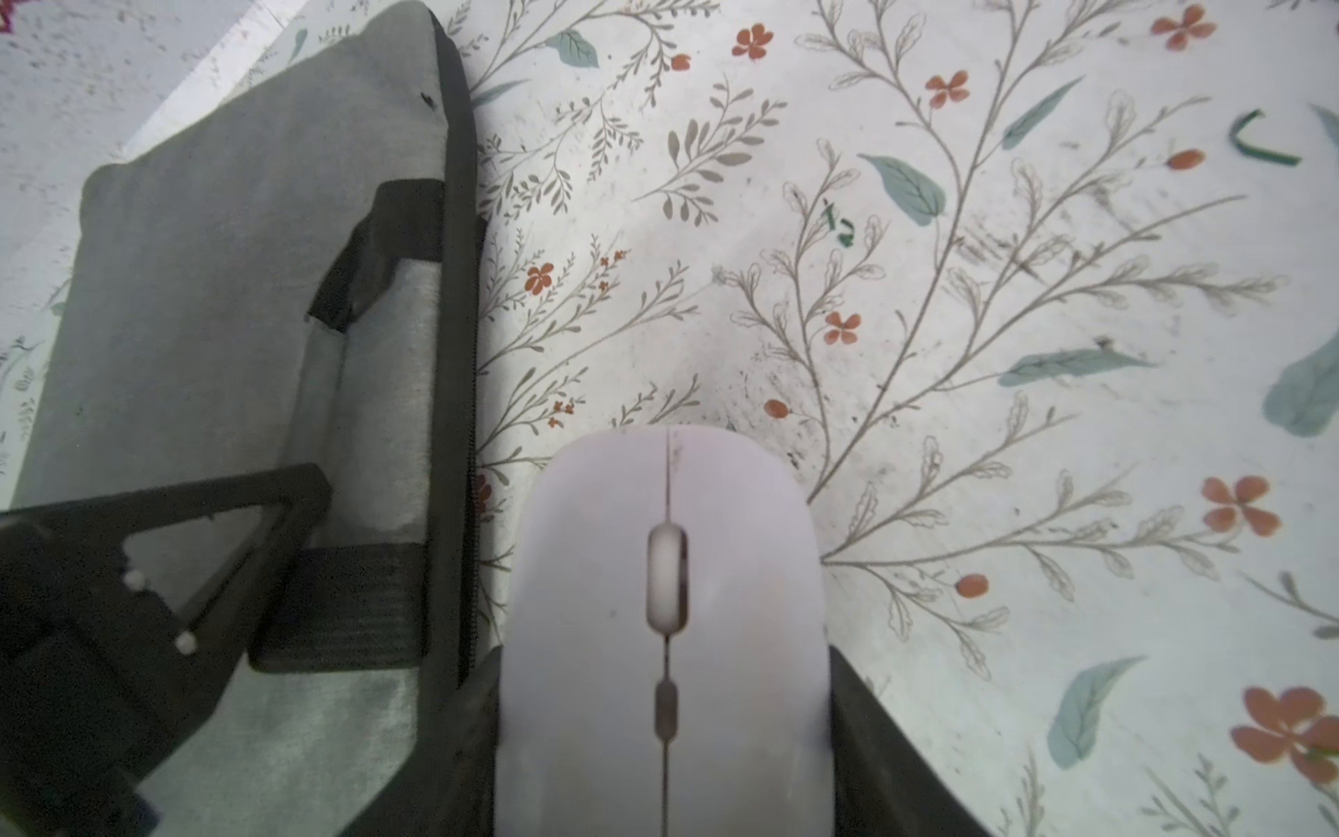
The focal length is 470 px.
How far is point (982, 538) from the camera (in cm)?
13.0
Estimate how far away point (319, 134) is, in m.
0.229
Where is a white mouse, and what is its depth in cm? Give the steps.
Position in the image: (634, 751)
Edges: (506, 631), (823, 631)
Apparent span = 823 - 506 = 317 px
Actual span ~ 5.2 cm
Depth = focal length * actual span / apparent span = 470 * 5.2 / 317 = 7.7 cm
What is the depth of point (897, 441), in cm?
14.3
